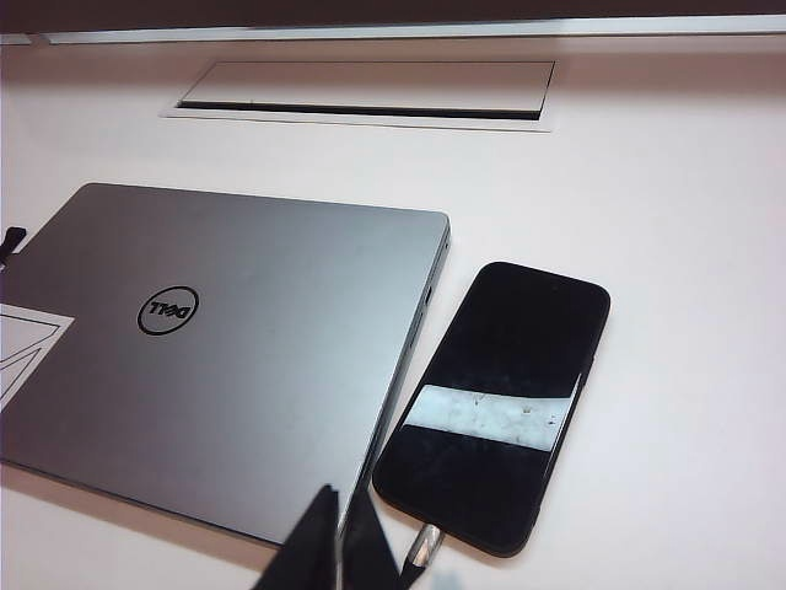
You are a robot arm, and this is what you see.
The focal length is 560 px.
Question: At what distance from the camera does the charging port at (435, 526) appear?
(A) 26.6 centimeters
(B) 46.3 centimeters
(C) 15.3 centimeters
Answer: (A) 26.6 centimeters

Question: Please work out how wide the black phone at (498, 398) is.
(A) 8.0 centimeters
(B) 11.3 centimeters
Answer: (A) 8.0 centimeters

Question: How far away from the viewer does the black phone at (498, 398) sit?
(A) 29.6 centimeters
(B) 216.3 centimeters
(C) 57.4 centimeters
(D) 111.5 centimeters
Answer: (A) 29.6 centimeters

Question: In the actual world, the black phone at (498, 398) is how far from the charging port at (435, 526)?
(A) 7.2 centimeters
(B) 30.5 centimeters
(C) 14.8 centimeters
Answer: (A) 7.2 centimeters

